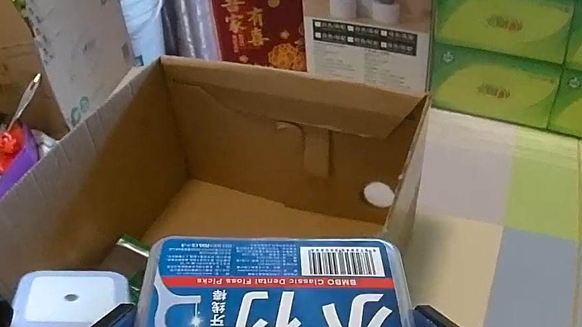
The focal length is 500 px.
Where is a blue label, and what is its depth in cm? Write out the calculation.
Position in the image: (226, 301)
Edges: (146, 300), (398, 303)
Apparent size = √((398 − 146)² + (303 − 300)²) = 252 px
Actual size ≈ 6.8 cm
Distance from the camera = focal length × actual size ÷ apparent size = 500 × 6.8 ÷ 252 = 13.5 cm
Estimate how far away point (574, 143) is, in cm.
44.8
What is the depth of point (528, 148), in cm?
44.8
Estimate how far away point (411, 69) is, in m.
0.48
